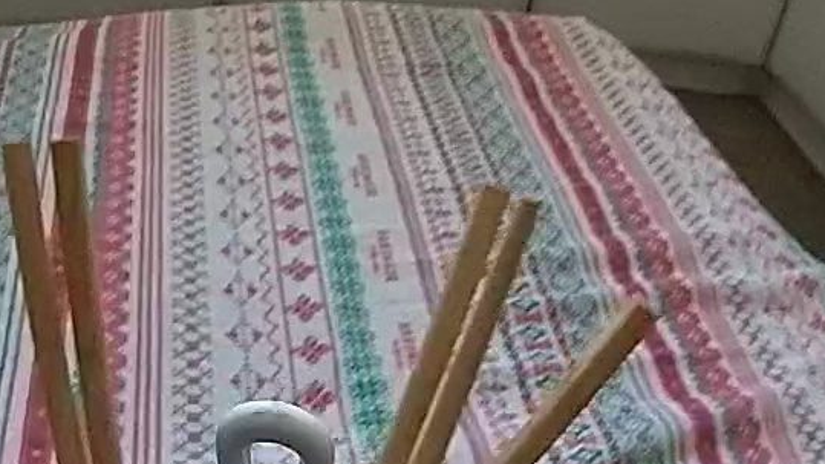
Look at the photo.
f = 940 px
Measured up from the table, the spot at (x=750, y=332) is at 0.0 inches.
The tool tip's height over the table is 8.5 inches.
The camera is 13.0 inches above the table.
